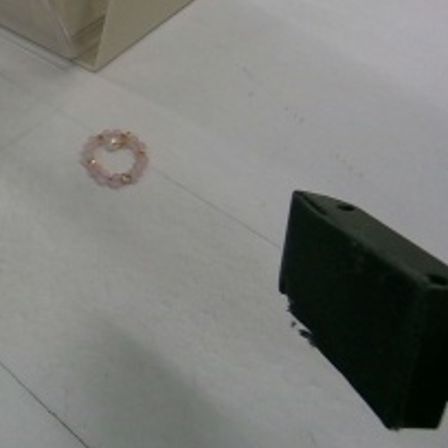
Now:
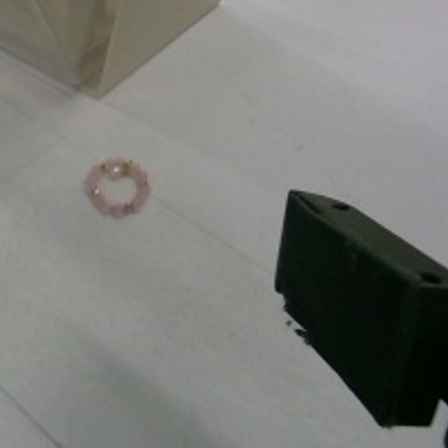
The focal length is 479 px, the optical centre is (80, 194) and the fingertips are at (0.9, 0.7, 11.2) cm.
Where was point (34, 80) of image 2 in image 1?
[29, 54]
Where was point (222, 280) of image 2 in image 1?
[223, 249]
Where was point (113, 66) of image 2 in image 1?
[109, 41]
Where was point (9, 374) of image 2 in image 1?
[3, 342]
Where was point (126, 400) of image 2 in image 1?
[124, 369]
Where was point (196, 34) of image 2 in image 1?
[194, 11]
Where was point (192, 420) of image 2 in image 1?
[193, 389]
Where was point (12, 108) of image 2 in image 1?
[6, 81]
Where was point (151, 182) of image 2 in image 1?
[149, 153]
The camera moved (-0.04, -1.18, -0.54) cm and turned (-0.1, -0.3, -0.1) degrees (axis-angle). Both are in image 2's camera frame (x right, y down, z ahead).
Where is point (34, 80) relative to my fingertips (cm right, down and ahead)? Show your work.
Match in image 1: (29, 54)
Lens distortion: small
With the camera's turn undone = (29, 54) rotated by (0.1, 0.3, 0.1) degrees = (32, 53)
Shift in y = 53 - 80 = -27 px
Pixels from centre = 53 - 194 = -141 px
Depth = (focal length × move down - pixels from centre × move ahead) / shift = (479 × (-1.18) - (-141) × (-0.54)) / (-27) = (-565.22 - 76.14) / (-27) = -641.36 / (-27) = 23.8 cm
Right of the camera = (x - centre x) × depth / focal length = (34 - 80) × 23.8 / 479 = -2.3 cm
Down from the camera = (y - centre y) × depth / focal length = (80 - 194) × 23.8 / 479 = -5.7 cm
Offset = (right, down, depth) - fingertips = (-2.3, -5.7, 23.8) - (0.9, 0.7, 11.2) = (-3.2, -6.4, 12.6) cm
Is that point where the fingertips would close? no
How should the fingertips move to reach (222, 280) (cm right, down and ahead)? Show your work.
Match in image 1: (223, 249)
Lens distortion: small
With the camera's turn undone = (223, 249) rotated by (0.1, 0.3, 0.1) degrees = (226, 248)
Shift in y = 248 - 280 = -32 px
Pixels from centre = 248 - 194 = 54 px
Depth = (focal length × move down - pixels from centre × move ahead) / shift = (479 × (-1.18) - 54 × (-0.54)) / (-32) = (-565.22 - (-29.16)) / (-32) = -536.06 / (-32) = 16.8 cm
Right of the camera = (x - centre x) × depth / focal length = (222 - 80) × 16.8 / 479 = 5.0 cm
Down from the camera = (y - centre y) × depth / focal length = (280 - 194) × 16.8 / 479 = 3.0 cm
Offset = (right, down, depth) - fingertips = (5.0, 3.0, 16.8) - (0.9, 0.7, 11.2) = (4.1, 2.3, 5.6) cm
Is that point where the fingertips would close? no
